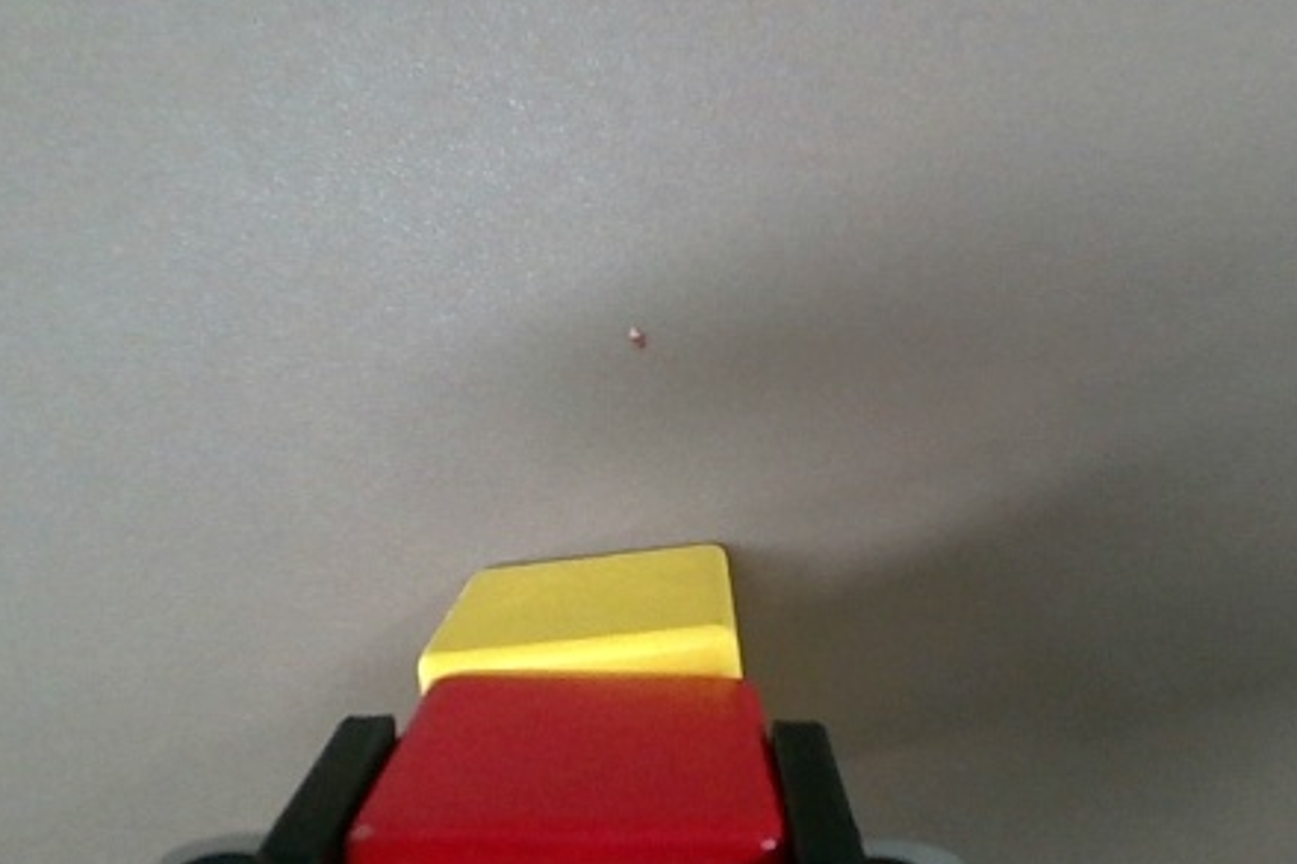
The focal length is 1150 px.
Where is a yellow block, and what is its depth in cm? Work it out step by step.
Location: (626, 614)
Opposite edges: (443, 624), (732, 610)
Size in pixels = √((732 - 443)² + (624 - 610)²) = 289 px
Physical size ≈ 4.6 cm
Depth = focal length × physical size / size in pixels = 1150 × 4.6 / 289 = 18.3 cm
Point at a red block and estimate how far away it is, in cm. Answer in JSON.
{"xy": [567, 844], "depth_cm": 11.7}
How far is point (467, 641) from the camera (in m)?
0.173
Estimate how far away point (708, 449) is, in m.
0.218
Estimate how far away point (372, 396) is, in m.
0.218
